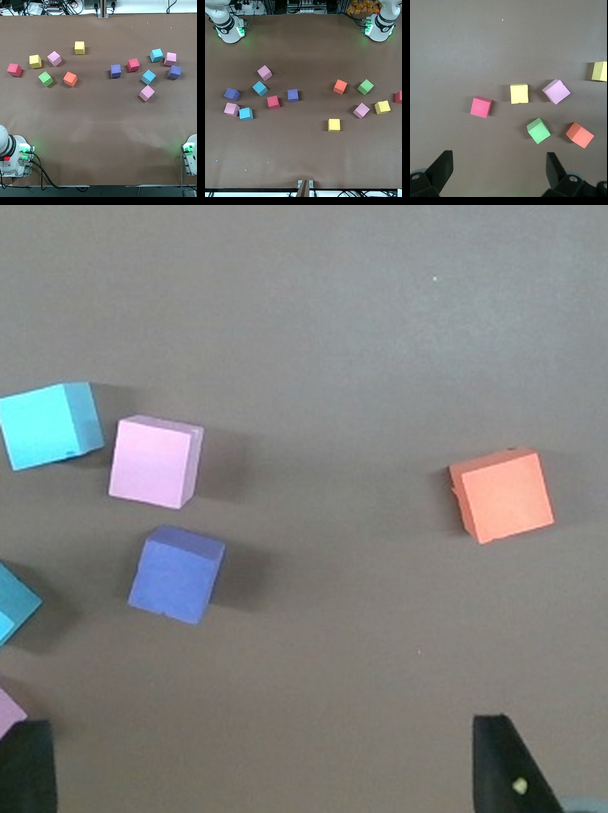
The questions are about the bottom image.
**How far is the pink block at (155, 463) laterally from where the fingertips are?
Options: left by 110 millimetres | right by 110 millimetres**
left by 110 millimetres

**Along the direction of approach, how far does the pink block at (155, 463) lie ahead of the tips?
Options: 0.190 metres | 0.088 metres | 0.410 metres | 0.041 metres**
0.410 metres

